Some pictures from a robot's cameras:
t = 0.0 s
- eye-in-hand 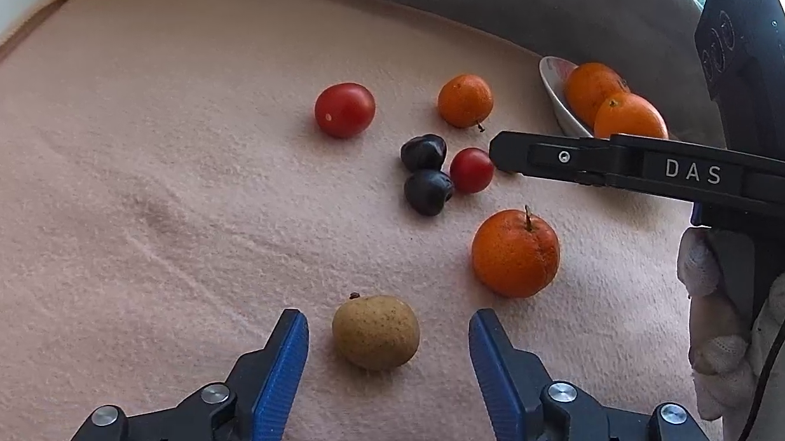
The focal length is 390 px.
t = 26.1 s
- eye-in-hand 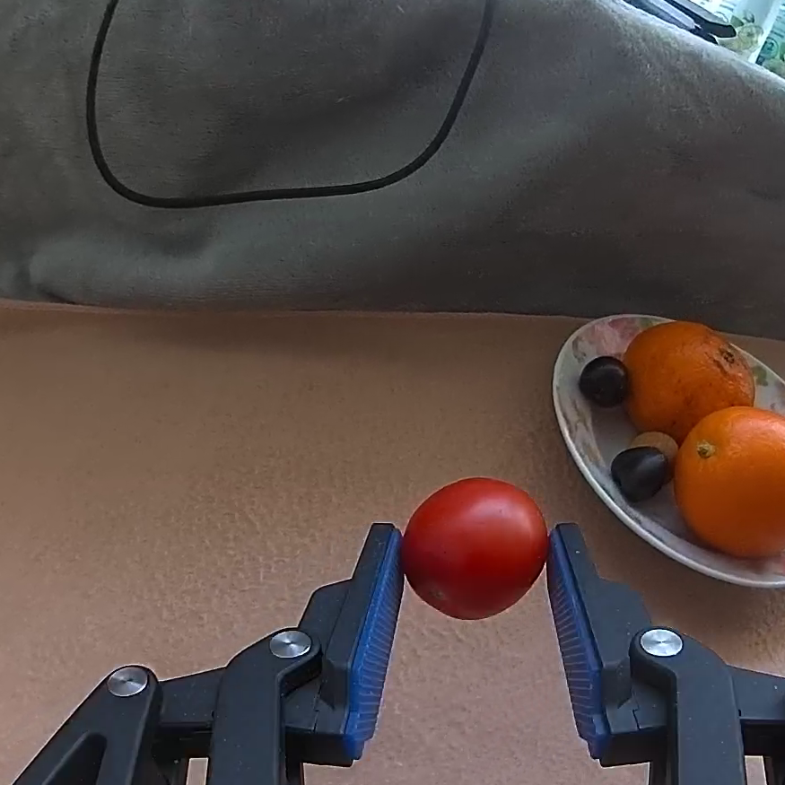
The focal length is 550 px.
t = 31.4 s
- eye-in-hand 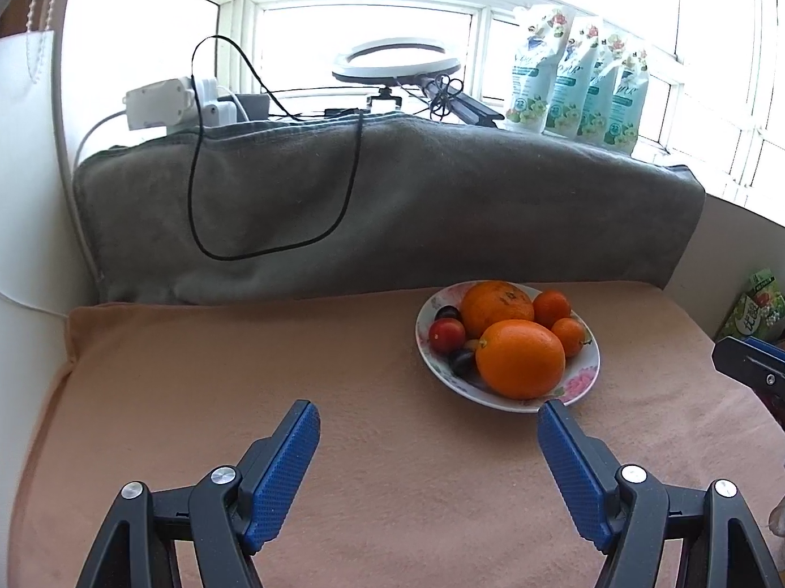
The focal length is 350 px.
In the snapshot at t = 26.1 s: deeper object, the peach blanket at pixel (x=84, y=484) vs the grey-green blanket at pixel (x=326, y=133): The grey-green blanket
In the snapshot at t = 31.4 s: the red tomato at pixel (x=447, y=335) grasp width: 32mm
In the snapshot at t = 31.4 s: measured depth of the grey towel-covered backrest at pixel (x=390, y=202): 310mm
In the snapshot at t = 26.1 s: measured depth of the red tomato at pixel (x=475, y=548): 108mm
